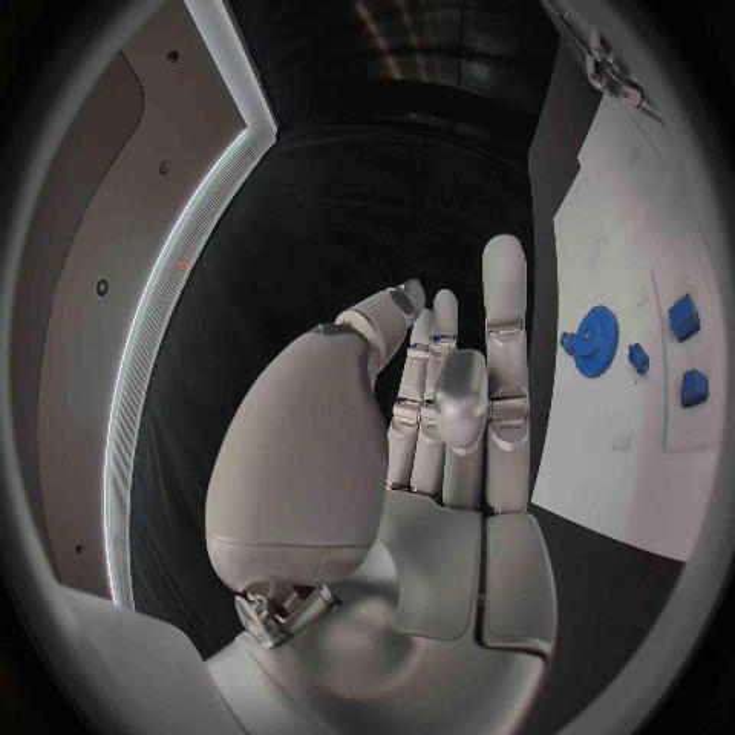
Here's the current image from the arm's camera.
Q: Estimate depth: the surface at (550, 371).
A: ~223 millimeters
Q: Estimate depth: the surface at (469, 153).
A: ~650 millimeters
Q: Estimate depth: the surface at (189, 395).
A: ~733 millimeters
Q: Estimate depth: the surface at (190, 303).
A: ~898 millimeters
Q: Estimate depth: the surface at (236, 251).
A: ~865 millimeters
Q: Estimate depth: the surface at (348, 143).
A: ~862 millimeters
